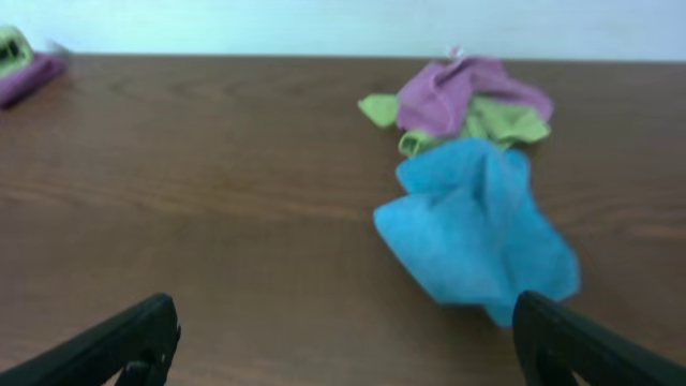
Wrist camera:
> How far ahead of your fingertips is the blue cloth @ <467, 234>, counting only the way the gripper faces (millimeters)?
Along the tool axis, the blue cloth @ <467, 234> sits beyond the tool tip by 205 mm.
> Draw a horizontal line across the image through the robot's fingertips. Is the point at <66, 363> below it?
Yes.
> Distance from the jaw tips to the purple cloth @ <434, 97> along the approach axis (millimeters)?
The forward distance from the fingertips along the gripper's pointing direction to the purple cloth @ <434, 97> is 338 mm.
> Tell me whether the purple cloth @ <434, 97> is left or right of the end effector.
Measured against the claw, the purple cloth @ <434, 97> lies right.
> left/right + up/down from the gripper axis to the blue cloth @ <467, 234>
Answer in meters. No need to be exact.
The sideways and vertical offset from the gripper's axis to the blue cloth @ <467, 234> is 0.12 m to the right and 0.10 m down.
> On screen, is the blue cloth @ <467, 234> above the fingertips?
Yes.
